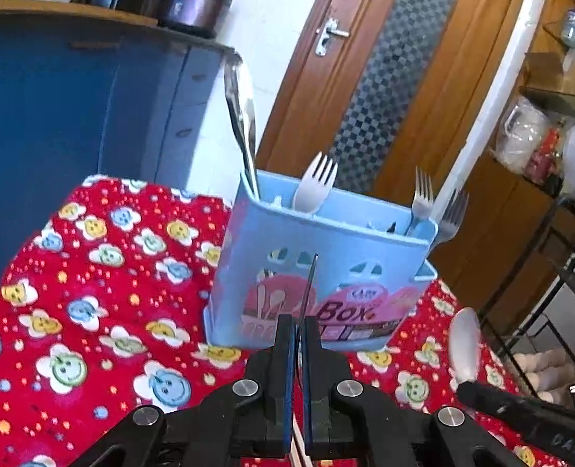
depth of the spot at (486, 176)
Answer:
About 110.8 centimeters from the camera.
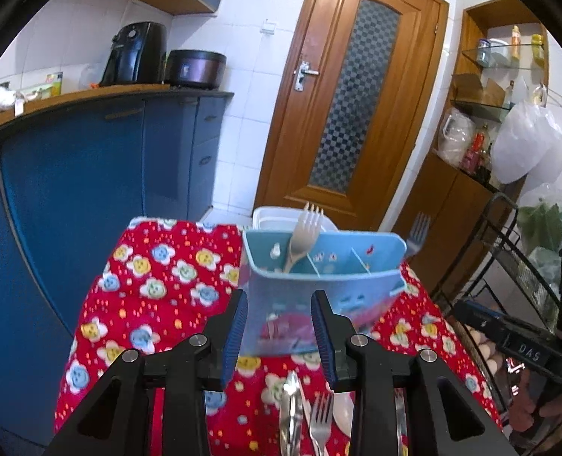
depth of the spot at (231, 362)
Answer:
About 7.2 centimeters from the camera.
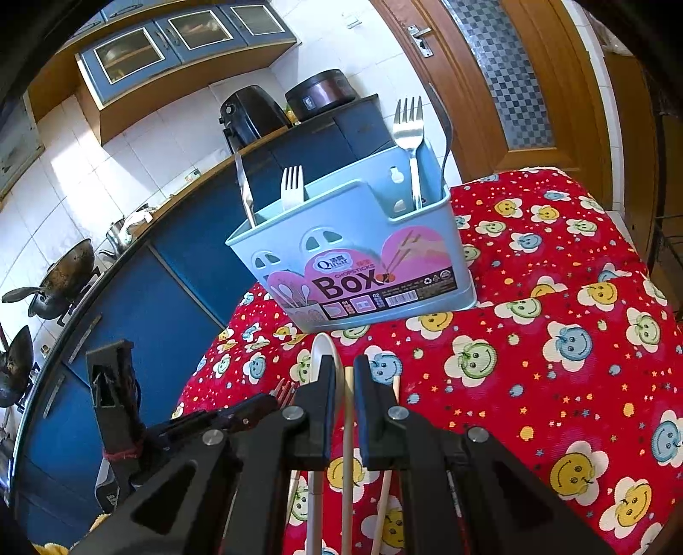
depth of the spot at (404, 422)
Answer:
About 7.6 centimeters from the camera.
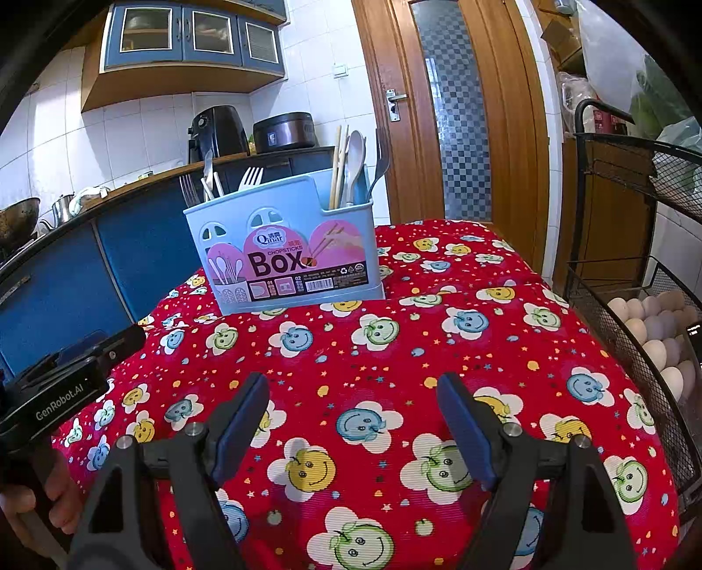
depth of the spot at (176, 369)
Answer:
About 22.2 centimeters from the camera.
